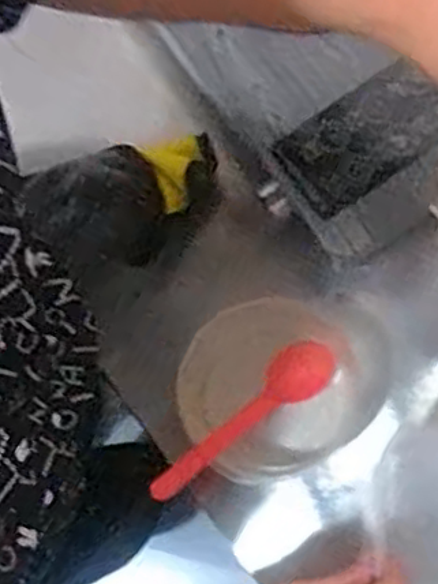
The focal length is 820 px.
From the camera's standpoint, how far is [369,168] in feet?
1.728

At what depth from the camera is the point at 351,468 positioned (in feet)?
1.761

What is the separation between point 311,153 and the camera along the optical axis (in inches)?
21.08

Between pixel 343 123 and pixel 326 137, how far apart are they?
14 mm

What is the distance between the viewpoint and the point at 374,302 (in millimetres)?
570

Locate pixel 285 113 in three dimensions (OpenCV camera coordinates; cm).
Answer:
(4.4, -11.1, 54.5)

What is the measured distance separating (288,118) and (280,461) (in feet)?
0.729

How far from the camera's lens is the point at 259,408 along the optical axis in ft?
1.723

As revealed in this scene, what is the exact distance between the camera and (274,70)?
552 millimetres

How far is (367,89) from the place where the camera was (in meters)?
0.539

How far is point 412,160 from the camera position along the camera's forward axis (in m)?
0.522

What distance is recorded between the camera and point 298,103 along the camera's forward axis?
0.546 meters

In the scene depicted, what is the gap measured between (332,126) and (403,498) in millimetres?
245

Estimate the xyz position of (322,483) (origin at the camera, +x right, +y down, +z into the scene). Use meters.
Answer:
(0.069, 0.128, 0.534)

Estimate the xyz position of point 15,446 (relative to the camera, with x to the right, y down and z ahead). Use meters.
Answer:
(-0.088, 0.068, 0.359)
